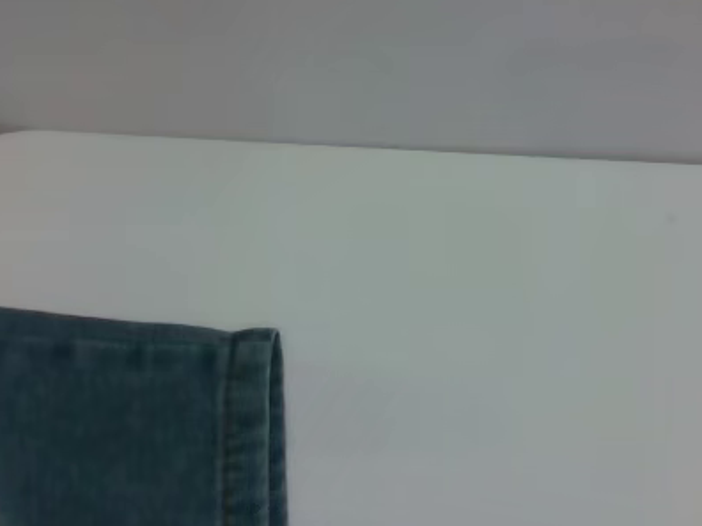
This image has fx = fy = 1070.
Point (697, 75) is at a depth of 47.0 centimetres.
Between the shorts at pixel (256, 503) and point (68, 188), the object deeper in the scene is point (68, 188).
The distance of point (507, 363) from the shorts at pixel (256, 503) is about 11.8 centimetres.
